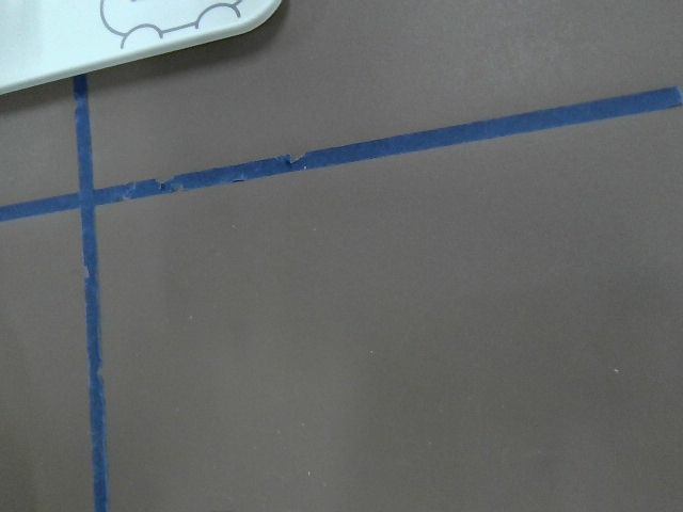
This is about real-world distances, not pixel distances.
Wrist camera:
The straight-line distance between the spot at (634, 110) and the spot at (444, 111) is 3.6 inches.
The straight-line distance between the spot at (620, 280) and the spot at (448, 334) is 3.3 inches.
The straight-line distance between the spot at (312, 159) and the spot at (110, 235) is 5.2 inches.
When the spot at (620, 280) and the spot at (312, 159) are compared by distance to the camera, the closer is the spot at (620, 280).
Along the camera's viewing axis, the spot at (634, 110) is 9.4 inches out.
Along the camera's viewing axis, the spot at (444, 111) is 10.2 inches out.
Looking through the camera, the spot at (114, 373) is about 11.3 inches away.
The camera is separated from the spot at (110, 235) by 11.6 inches.
